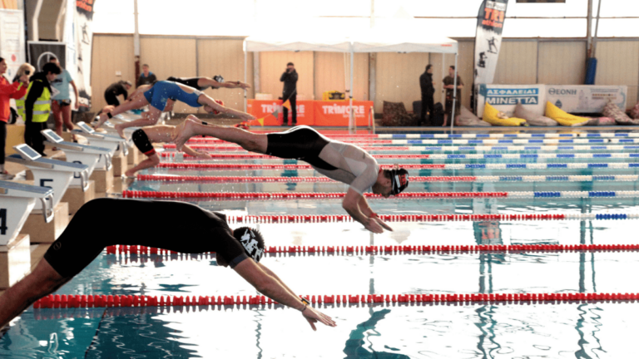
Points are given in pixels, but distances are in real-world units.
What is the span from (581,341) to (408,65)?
67.0 feet

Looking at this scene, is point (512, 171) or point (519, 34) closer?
point (512, 171)

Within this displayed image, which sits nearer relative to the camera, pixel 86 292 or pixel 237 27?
pixel 86 292

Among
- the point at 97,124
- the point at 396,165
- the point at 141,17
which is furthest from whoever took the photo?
the point at 141,17

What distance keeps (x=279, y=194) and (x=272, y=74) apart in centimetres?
1515

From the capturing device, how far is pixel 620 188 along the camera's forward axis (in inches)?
375

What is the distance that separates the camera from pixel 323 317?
9.93 feet

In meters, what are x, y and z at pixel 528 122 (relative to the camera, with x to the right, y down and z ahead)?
(6.78, -1.85, 21.00)

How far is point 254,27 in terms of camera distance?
23609 millimetres

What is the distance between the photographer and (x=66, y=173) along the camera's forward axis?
5809mm

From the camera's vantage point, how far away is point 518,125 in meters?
20.5

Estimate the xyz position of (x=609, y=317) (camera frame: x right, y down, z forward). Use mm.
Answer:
(1850, 884, 4133)

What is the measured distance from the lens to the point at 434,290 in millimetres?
4660

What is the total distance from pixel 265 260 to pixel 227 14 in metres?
19.4

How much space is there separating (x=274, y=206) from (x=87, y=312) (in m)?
3.80

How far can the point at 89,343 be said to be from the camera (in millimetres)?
3617

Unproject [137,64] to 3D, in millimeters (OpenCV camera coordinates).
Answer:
(-6257, -3966, 22297)

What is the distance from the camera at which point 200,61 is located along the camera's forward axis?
908 inches

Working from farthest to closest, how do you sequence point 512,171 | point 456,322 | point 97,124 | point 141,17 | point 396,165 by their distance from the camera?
point 141,17 > point 512,171 > point 97,124 > point 396,165 > point 456,322

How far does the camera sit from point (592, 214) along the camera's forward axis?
24.5 ft

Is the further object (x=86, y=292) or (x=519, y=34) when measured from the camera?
(x=519, y=34)

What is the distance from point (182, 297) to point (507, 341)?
2.11m

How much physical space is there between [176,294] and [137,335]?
27.9 inches
